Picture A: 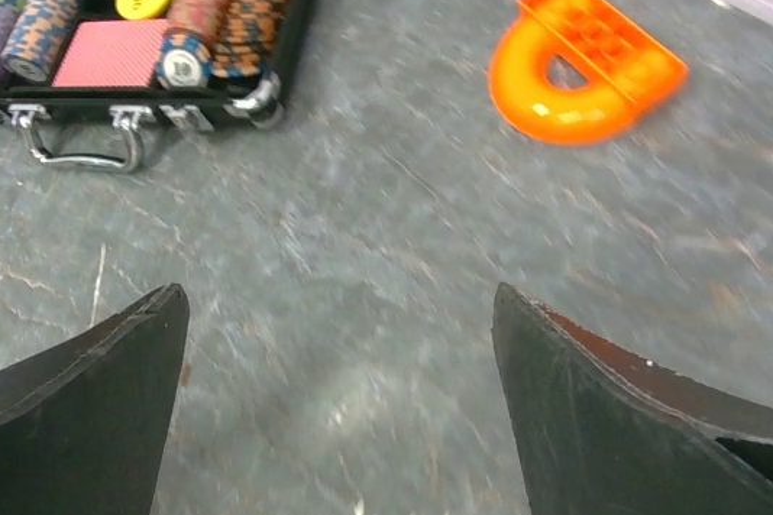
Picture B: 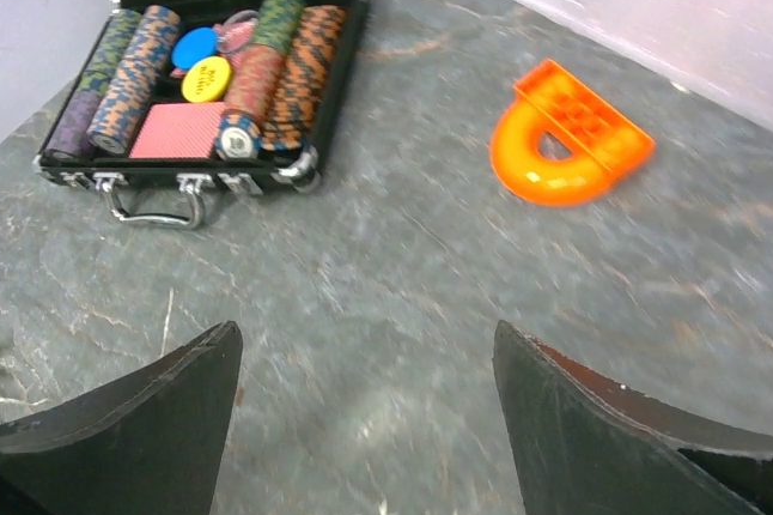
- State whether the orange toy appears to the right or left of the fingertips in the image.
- right
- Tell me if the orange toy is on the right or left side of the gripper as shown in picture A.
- right
